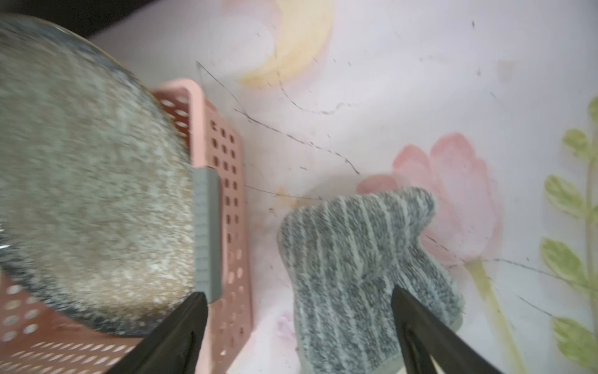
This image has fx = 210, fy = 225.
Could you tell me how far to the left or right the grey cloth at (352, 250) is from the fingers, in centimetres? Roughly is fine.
Right 4 cm.
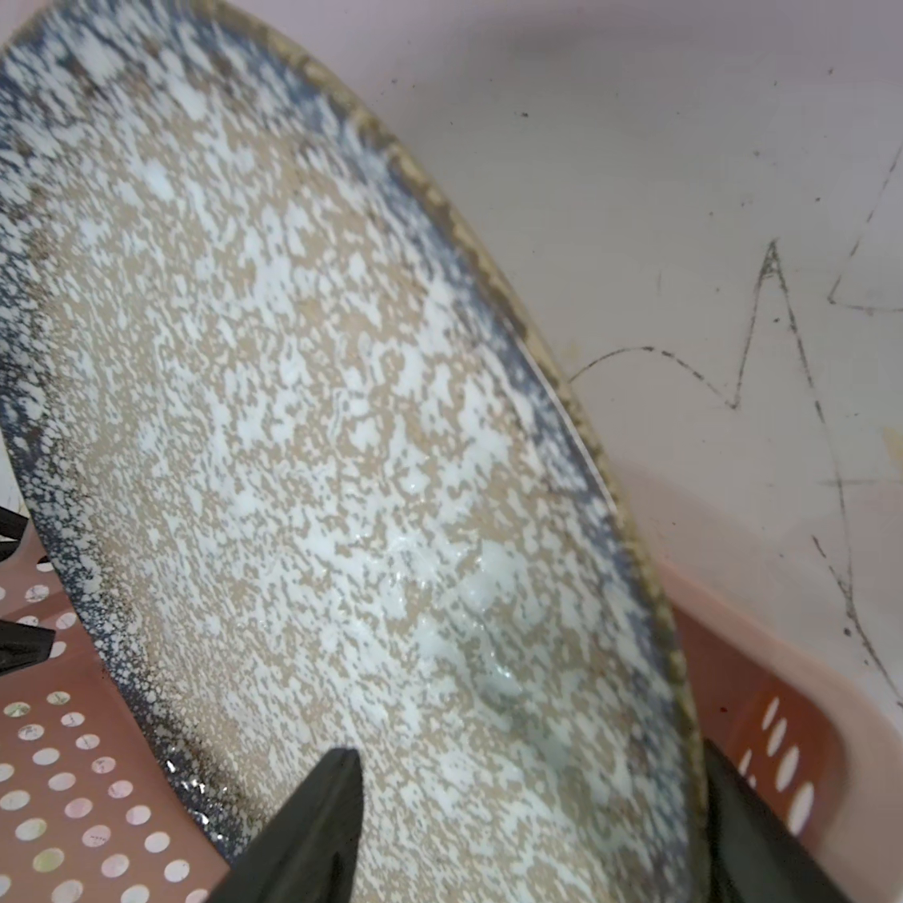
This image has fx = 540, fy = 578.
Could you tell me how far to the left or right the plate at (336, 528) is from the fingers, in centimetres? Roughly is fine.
Left 4 cm.
